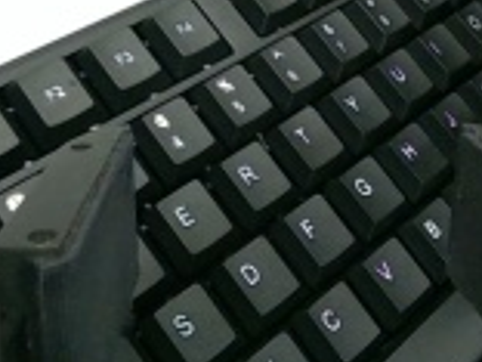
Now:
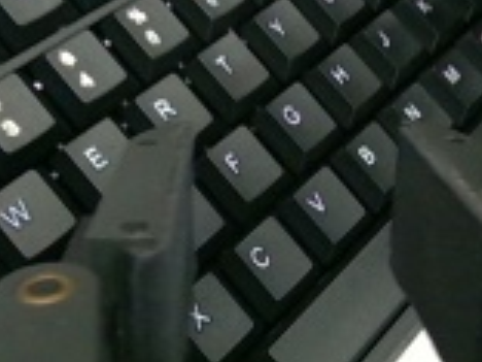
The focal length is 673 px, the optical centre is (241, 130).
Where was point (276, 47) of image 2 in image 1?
[350, 122]
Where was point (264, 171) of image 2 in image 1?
[336, 238]
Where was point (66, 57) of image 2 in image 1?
[161, 120]
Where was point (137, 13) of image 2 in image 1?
[225, 83]
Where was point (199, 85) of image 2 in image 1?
[278, 152]
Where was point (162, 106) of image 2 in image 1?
[245, 171]
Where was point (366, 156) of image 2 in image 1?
[431, 229]
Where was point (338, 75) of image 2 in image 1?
[407, 152]
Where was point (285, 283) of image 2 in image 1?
[354, 346]
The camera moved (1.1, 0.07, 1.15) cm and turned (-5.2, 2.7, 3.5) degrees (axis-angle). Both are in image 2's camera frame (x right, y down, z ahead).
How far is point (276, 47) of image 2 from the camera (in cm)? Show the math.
Match in image 1: (350, 122)
Lens distortion: small
With the camera's turn undone = (350, 122) rotated by (5.2, -2.7, -3.5) degrees = (316, 55)
Disparity in x = 316 − 276 = 40 px
Pixels from centre = 316 − 241 = 75 px
Depth = (focal length × move right − pixels from centre × move ahead) ÷ disparity = (673 × 1.1 − 75 × 1.15) ÷ 40 = (740.3 − 86.25) ÷ 40 = 654.05 ÷ 40 = 16.4 cm
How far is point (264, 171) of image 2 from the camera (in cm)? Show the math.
Match in image 1: (336, 238)
Lens distortion: small
With the camera's turn undone = (336, 238) rotated by (5.2, -2.7, -3.5) degrees = (308, 171)
Disparity in x = 308 − 264 = 44 px
Pixels from centre = 308 − 241 = 67 px
Depth = (focal length × move right − pixels from centre × move ahead) ÷ disparity = (673 × 1.1 − 67 × 1.15) ÷ 44 = (740.3 − 77.05) ÷ 44 = 663.25 ÷ 44 = 15.1 cm
